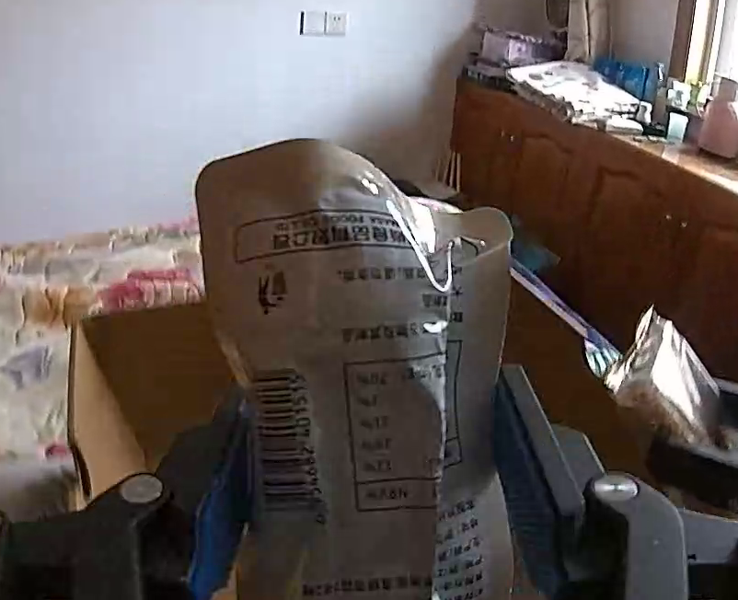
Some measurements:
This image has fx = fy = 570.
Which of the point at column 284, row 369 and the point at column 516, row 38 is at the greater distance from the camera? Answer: The point at column 516, row 38.
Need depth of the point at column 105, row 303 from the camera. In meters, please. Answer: About 0.97 m.
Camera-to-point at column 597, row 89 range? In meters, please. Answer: About 1.67 m.
